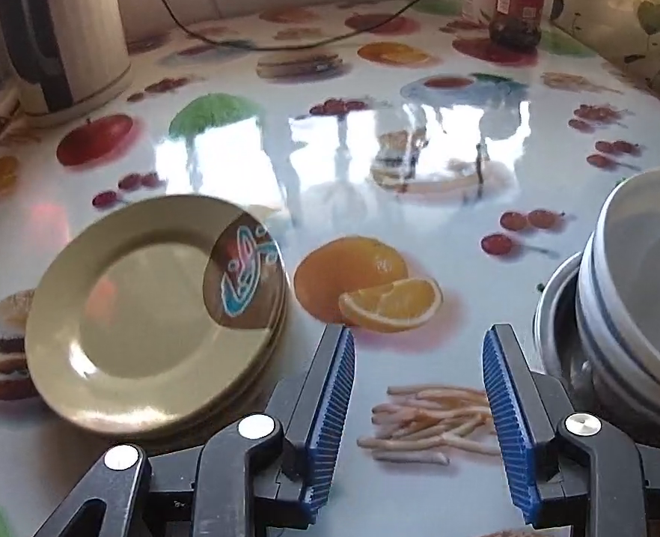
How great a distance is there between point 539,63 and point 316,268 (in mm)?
382

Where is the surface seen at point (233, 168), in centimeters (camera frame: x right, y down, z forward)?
(-7.4, -7.3, 33.6)

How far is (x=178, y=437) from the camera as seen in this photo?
18.5 centimetres

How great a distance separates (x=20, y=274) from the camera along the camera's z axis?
27.8 centimetres

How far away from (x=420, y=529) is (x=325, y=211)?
0.199 meters

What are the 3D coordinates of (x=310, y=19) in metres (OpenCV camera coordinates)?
(-0.037, -0.336, 0.564)

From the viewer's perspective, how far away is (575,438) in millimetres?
68

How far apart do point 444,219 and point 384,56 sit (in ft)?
0.873

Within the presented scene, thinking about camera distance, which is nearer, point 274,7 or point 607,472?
point 607,472

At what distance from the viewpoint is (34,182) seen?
35.0 centimetres

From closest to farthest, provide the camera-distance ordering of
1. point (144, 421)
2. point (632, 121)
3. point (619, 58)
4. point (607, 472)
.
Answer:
1. point (607, 472)
2. point (144, 421)
3. point (632, 121)
4. point (619, 58)

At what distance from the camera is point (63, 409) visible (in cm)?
17.8

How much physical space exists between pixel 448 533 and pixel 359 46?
1.589 ft

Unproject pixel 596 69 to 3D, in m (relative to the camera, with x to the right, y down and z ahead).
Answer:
(0.306, -0.232, 0.435)

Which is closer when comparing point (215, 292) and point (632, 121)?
point (215, 292)

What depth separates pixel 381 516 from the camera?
6.82 inches

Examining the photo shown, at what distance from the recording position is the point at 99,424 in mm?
174

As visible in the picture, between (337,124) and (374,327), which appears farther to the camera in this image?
(337,124)

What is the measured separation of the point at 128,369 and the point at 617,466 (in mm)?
203

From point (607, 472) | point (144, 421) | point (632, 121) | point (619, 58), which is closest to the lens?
point (607, 472)

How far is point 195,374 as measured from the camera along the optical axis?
0.194 metres

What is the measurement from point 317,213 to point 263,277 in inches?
3.50

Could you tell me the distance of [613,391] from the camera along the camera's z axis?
0.142m
